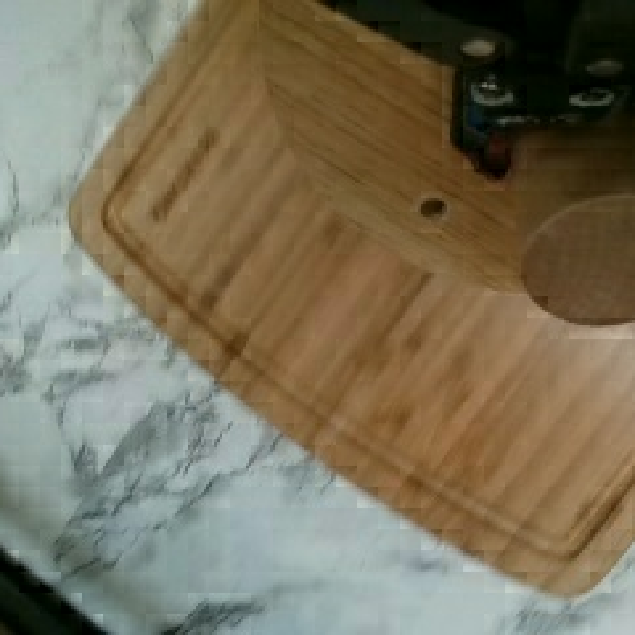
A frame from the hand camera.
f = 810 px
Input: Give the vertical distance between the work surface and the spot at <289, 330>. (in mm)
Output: 19
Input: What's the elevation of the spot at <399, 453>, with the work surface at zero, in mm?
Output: 19
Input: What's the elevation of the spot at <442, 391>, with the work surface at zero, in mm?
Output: 21
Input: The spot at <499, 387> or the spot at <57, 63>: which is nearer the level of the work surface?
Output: spot at <57, 63>
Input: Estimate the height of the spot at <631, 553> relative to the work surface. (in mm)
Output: 0
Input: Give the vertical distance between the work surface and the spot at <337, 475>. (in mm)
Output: 16
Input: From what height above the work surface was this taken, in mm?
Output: 367
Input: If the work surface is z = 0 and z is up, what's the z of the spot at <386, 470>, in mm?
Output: 19
